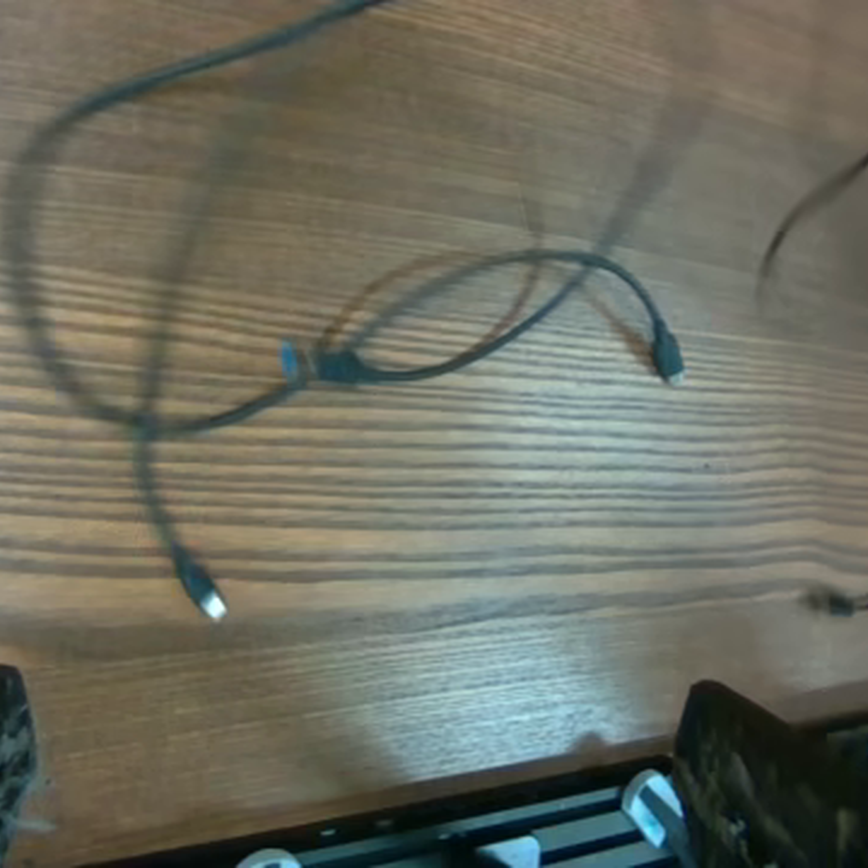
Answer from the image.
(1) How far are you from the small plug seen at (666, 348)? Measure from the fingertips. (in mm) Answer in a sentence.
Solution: Right now, the small plug seen at (666, 348) is 354 millimetres from the gripper tips.
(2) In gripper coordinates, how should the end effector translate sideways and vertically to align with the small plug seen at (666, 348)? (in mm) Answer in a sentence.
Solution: It's 155 millimetres to the right and 64 millimetres down in the gripper's frame.
